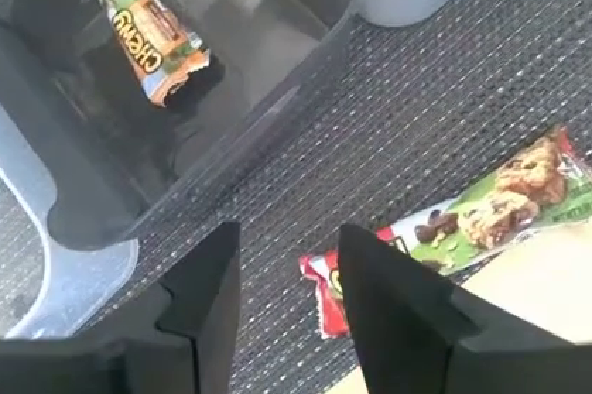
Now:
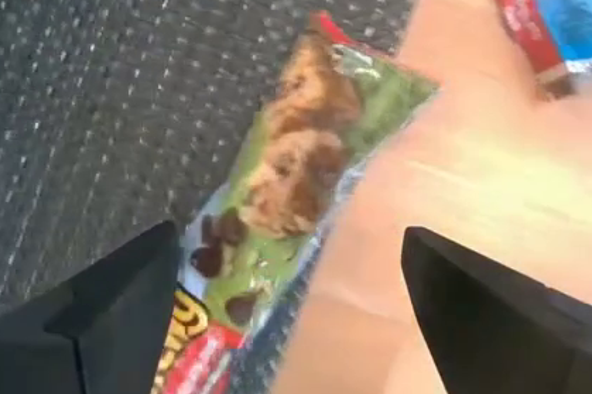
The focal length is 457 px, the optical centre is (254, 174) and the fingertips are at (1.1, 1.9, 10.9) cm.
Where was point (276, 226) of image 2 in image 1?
[475, 236]
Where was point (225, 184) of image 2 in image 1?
[452, 198]
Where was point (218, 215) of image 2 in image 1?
[444, 213]
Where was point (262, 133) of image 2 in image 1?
[491, 182]
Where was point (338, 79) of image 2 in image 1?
[556, 176]
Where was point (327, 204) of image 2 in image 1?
[507, 240]
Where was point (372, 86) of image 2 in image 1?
[575, 190]
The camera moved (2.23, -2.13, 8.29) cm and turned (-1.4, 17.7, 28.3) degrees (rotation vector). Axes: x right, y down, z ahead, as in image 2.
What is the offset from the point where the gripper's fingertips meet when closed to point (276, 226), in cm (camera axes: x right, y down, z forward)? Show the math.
Match in image 1: (475, 236)
Lens distortion: small
Corrected for the turn = (475, 236) rotated by (1.4, -17.7, -28.3) degrees = (324, 151)
Parallax in y = 151 - 226 = -75 px
Pixels from centre = 151 - 174 = -23 px
Depth = (focal length * move down - pixels from centre * move ahead) / parallax = (457 * (-2.13) - (-23) * 8.29) / (-75) = (-973.41 - (-190.67)) / (-75) = -782.74 / (-75) = 10.4 cm
Right of the camera = (x - centre x) * depth / focal length = (276 - 254) * 10.4 / 457 = 0.5 cm
Down from the camera = (y - centre y) * depth / focal length = (226 - 174) * 10.4 / 457 = 1.2 cm
From the fingertips = (right, down, depth) - fingertips = (0.5, 1.2, 10.4) - (1.1, 1.9, 10.9) = (-0.6, -0.7, -0.5) cm
Would the fingertips close on that exact spot? yes
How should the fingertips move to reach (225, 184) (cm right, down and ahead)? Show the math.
Match in image 1: (452, 198)
Lens distortion: small
Corrected for the turn = (452, 198) rotated by (1.4, -17.7, -28.3) degrees = (291, 129)
Parallax in x = 291 - 225 = 66 px
Pixels from centre = 291 - 254 = 37 px
Depth = (focal length * move right - pixels from centre * move ahead) / parallax = (457 * 2.23 - 37 * 8.29) / 66 = (1019.11 - 306.73) / 66 = 712.38 / 66 = 10.8 cm
Right of the camera = (x - centre x) * depth / focal length = (225 - 254) * 10.8 / 457 = -0.7 cm
Down from the camera = (y - centre y) * depth / focal length = (184 - 174) * 10.8 / 457 = 0.2 cm
From the fingertips = (right, down, depth) - fingertips = (-0.7, 0.2, 10.8) - (1.1, 1.9, 10.9) = (-1.8, -1.7, -0.1) cm
Would the fingertips close on that exact spot? maybe
